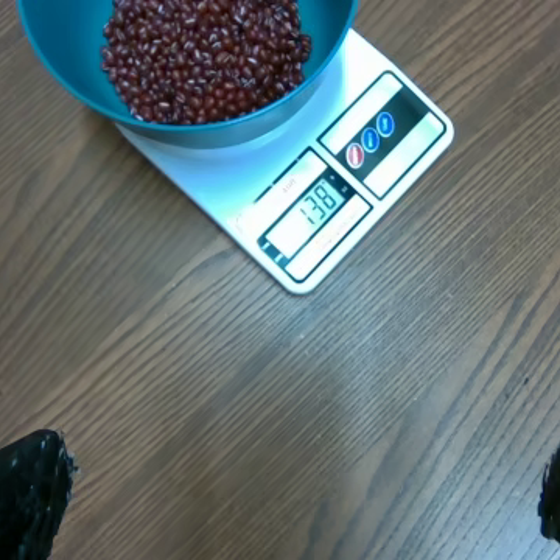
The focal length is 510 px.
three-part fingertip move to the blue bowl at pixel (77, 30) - Left 0.132 m, up 0.075 m and forward 0.239 m
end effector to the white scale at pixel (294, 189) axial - 0.235 m
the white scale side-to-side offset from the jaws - Left 0.013 m
